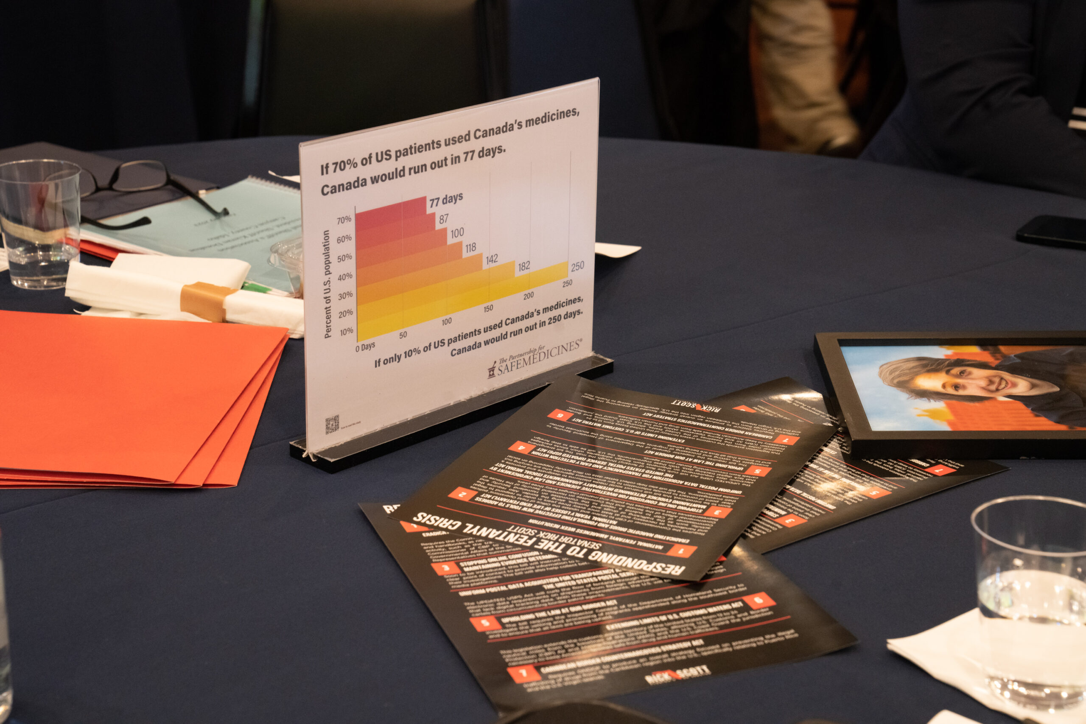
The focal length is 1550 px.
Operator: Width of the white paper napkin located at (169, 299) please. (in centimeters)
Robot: 4.6
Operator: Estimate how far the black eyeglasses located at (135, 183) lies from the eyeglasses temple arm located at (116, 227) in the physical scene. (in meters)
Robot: 0.127
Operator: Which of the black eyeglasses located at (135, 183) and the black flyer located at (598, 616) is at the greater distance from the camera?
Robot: black eyeglasses
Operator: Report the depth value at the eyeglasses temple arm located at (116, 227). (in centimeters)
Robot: 134.4
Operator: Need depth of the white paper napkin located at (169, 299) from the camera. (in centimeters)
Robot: 116.5
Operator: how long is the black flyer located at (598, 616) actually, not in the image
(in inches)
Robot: 9.5
